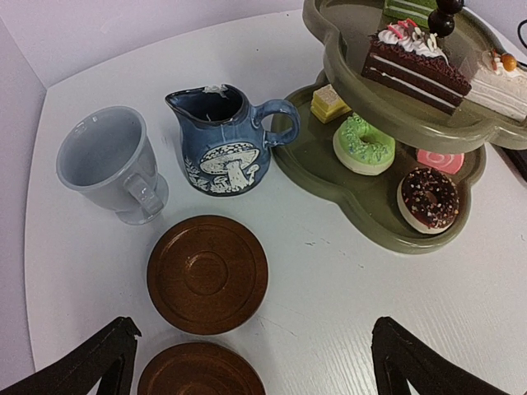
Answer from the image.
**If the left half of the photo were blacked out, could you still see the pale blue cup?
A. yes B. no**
B

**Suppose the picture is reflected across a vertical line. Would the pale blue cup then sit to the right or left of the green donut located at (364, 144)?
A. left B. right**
B

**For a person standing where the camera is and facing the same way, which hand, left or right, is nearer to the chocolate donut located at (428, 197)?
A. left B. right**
B

